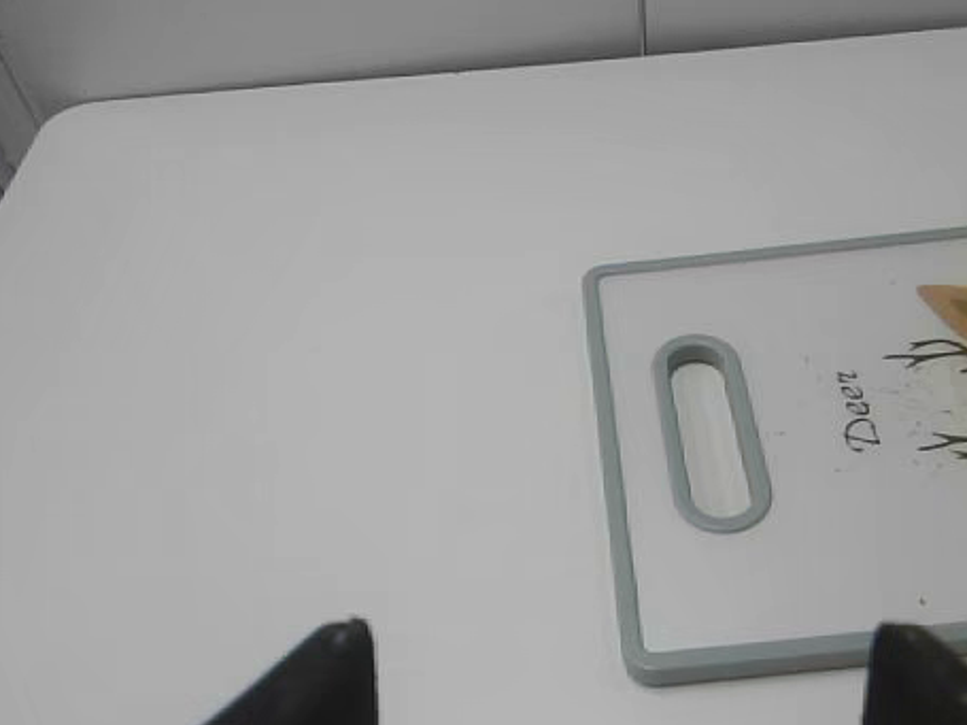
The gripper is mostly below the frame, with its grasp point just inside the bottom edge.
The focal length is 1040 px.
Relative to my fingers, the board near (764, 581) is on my right.
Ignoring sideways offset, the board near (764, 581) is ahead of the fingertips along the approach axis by 25.3 centimeters.
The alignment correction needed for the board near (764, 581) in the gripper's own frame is 5.9 centimeters to the right and 12.4 centimeters down.
